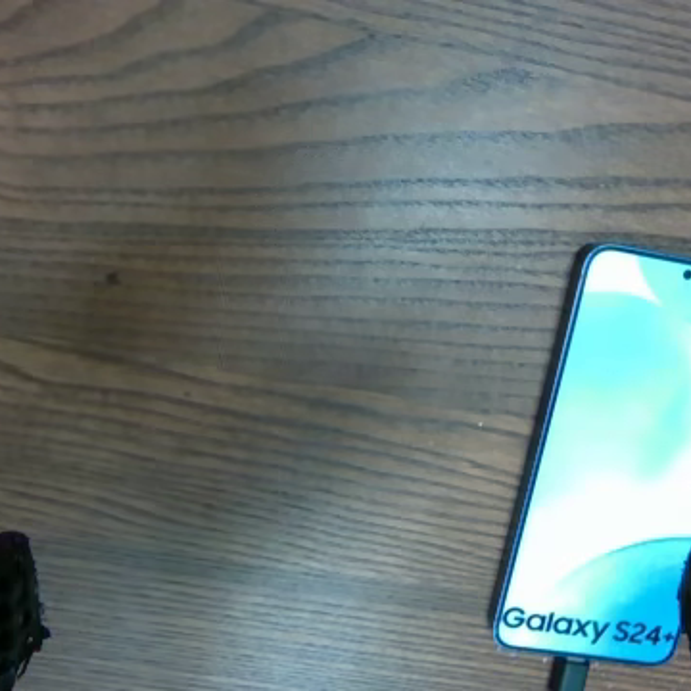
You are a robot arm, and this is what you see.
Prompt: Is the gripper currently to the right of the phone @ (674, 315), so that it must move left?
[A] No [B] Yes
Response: [A]

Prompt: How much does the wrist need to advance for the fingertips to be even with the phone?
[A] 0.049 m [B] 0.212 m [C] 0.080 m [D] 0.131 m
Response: [D]

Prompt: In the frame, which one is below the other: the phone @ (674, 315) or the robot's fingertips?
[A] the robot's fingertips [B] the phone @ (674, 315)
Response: [A]

